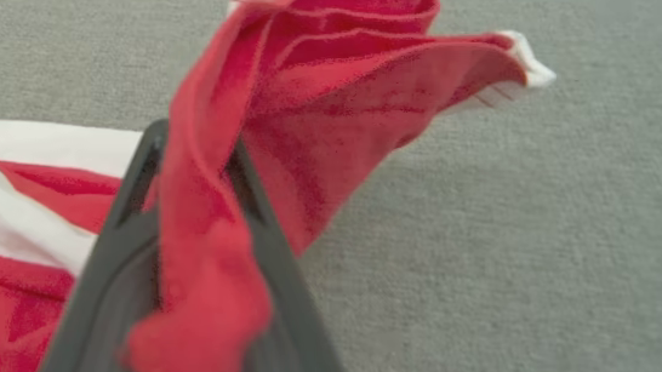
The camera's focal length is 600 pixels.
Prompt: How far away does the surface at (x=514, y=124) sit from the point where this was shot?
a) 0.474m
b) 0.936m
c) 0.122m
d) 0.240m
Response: d)

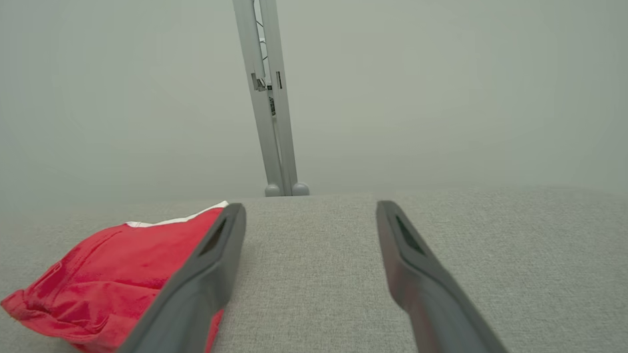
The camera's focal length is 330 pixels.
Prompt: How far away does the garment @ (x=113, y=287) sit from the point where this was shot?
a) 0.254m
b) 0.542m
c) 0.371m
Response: a)

